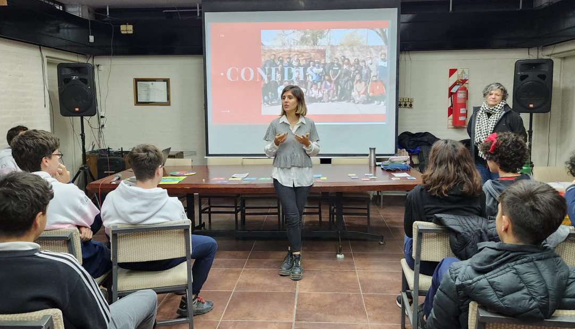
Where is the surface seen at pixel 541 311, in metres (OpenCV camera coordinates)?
(0.75, 0.43, 1.20)

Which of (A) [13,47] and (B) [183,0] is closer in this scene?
(A) [13,47]

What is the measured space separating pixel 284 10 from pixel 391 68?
161cm

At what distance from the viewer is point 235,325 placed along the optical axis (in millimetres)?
2564

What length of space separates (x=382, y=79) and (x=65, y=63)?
4.18 m

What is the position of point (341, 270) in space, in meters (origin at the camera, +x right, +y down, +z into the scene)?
(0.45, 0.88, 3.42)

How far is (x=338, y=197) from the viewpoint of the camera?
12.7 feet

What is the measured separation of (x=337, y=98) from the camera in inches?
220

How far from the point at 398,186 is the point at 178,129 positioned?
13.8ft

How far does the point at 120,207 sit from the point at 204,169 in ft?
7.35

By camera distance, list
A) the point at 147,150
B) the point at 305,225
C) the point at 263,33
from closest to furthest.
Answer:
the point at 147,150 < the point at 305,225 < the point at 263,33

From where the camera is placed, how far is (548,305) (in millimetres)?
1207

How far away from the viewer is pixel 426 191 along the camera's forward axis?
216cm

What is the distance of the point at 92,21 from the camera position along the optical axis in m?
6.17

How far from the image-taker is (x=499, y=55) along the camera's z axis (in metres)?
5.95

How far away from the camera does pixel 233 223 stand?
485 centimetres

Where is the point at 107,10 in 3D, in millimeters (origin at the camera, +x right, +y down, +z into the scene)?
(-2759, -2360, 6397)

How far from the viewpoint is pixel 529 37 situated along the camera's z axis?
5.69 meters

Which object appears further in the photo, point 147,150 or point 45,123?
point 45,123

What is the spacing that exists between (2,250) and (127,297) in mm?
716

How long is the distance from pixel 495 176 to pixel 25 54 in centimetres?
556

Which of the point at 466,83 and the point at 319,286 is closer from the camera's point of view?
the point at 319,286

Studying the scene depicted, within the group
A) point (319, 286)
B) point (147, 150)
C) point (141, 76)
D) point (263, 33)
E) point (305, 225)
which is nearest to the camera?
point (147, 150)
